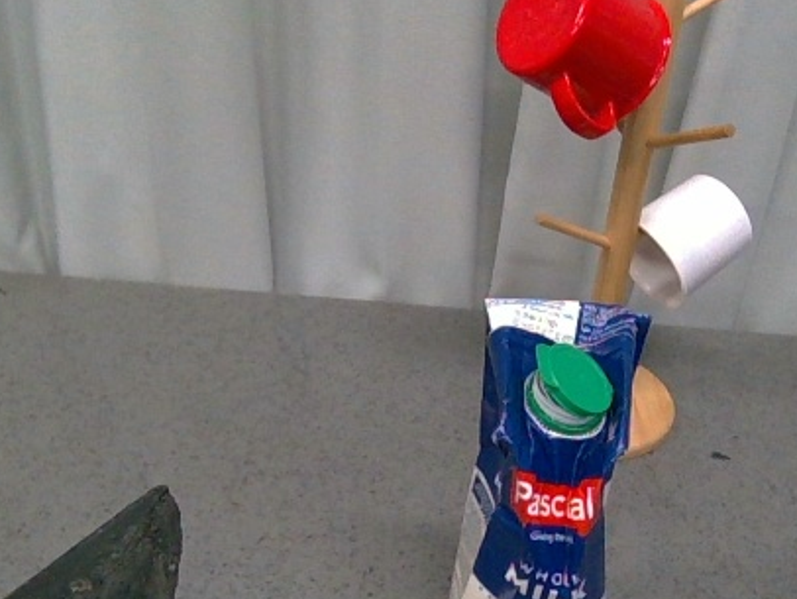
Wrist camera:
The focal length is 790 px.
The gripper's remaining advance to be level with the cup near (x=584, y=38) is 34.7 centimeters.
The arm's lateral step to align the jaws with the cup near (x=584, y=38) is 6.9 centimeters to the right.
